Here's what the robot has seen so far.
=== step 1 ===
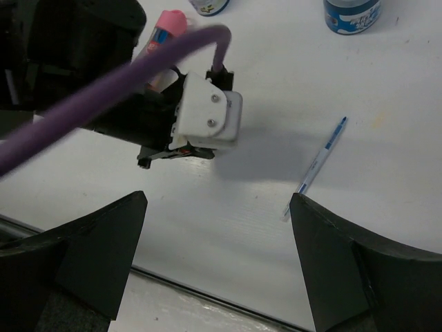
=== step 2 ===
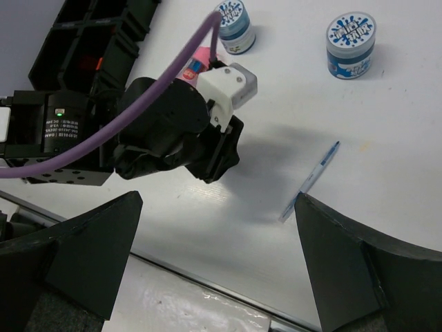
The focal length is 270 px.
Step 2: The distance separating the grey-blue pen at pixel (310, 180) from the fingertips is 10.8 inches.
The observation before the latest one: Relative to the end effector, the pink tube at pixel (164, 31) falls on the left.
